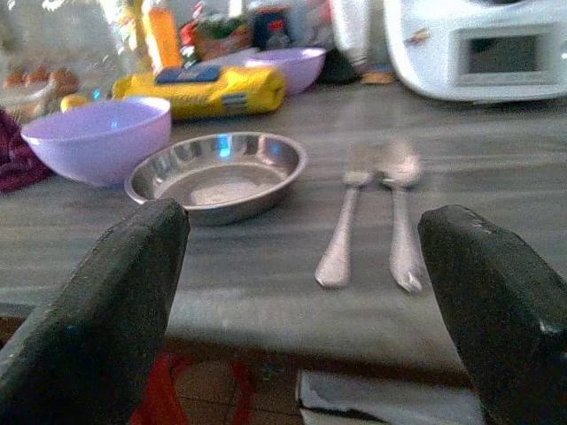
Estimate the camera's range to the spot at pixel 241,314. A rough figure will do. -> 0.21 metres
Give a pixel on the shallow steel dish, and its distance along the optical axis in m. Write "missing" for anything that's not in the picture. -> 217,173, 0.36 metres
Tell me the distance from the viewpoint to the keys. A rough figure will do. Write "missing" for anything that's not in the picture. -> missing
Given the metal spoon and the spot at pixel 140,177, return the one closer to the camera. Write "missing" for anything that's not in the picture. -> The metal spoon
